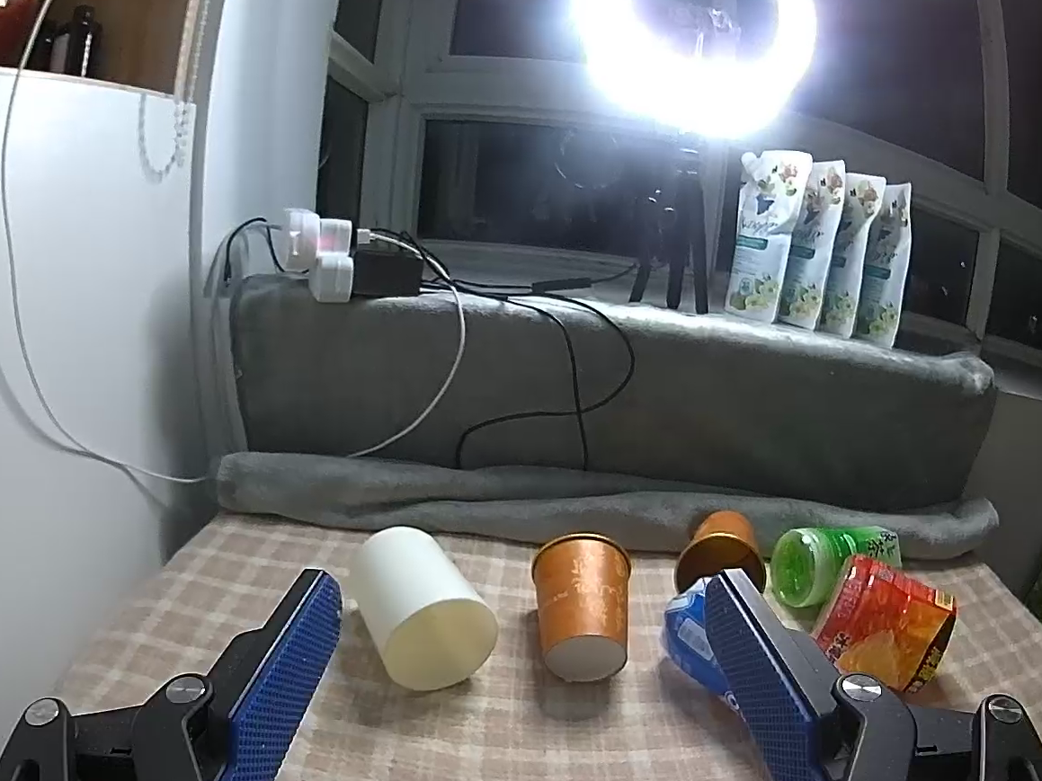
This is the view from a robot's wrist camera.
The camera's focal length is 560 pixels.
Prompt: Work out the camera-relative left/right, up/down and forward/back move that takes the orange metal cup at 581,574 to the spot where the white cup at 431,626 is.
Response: Left 0.089 metres, down 0.017 metres and back 0.053 metres.

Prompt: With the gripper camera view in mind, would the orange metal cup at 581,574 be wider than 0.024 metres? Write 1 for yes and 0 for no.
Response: 1

